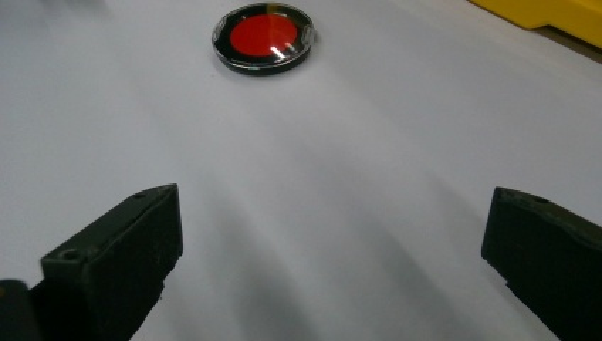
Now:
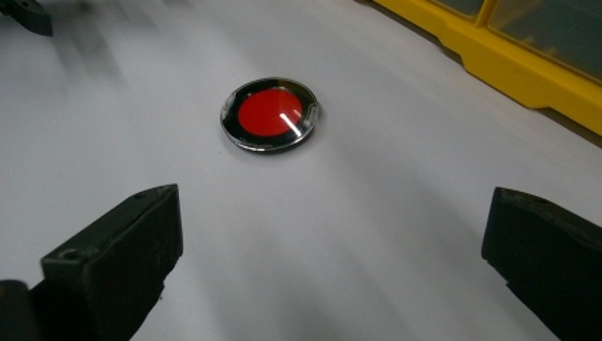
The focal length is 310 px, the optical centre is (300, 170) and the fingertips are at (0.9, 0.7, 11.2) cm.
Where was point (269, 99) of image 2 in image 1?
[263, 24]
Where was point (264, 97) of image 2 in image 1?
[258, 21]
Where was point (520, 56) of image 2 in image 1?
out of view
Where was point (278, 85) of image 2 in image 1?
[273, 11]
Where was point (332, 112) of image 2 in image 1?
[329, 38]
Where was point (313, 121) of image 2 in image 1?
[308, 41]
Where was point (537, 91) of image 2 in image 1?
[536, 9]
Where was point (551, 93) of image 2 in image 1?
[552, 8]
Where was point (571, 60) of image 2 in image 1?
out of view
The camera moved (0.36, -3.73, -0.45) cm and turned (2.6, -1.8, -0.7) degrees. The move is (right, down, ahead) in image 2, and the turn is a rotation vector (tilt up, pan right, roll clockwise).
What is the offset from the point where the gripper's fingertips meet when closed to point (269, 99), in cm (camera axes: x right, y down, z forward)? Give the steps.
In image 1: (263, 24)
Lens distortion: small
With the camera's turn undone = (263, 24) rotated by (-2.6, 1.8, 0.7) degrees = (275, 41)
Shift in y = 41 − 99 = -58 px
Pixels from centre = 41 − 170 = -129 px
Depth = (focal length × move down − pixels from centre × move ahead) / shift = (310 × (-3.73) − (-129) × (-0.45)) / (-58) = (-1156.3 − 58.05) / (-58) = -1214.35 / (-58) = 20.9 cm
Right of the camera = (x − centre x) × depth / focal length = (269 − 300) × 20.9 / 310 = -2.1 cm
Down from the camera = (y − centre y) × depth / focal length = (99 − 170) × 20.9 / 310 = -4.8 cm
Offset = (right, down, depth) − fingertips = (-2.1, -4.8, 20.9) − (0.9, 0.7, 11.2) = (-3.0, -5.5, 9.7) cm
Between the fingers? no
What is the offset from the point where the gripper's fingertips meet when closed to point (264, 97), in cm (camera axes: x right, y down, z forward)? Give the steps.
In image 1: (258, 21)
Lens distortion: small
With the camera's turn undone = (258, 21) rotated by (-2.6, 1.8, 0.7) degrees = (270, 38)
Shift in y = 38 − 97 = -59 px
Pixels from centre = 38 − 170 = -132 px
Depth = (focal length × move down − pixels from centre × move ahead) / shift = (310 × (-3.73) − (-132) × (-0.45)) / (-59) = (-1156.3 − 59.4) / (-59) = -1215.7 / (-59) = 20.6 cm
Right of the camera = (x − centre x) × depth / focal length = (264 − 300) × 20.6 / 310 = -2.4 cm
Down from the camera = (y − centre y) × depth / focal length = (97 − 170) × 20.6 / 310 = -4.9 cm
Offset = (right, down, depth) − fingertips = (-2.4, -4.9, 20.6) − (0.9, 0.7, 11.2) = (-3.3, -5.6, 9.4) cm
Between the fingers? no
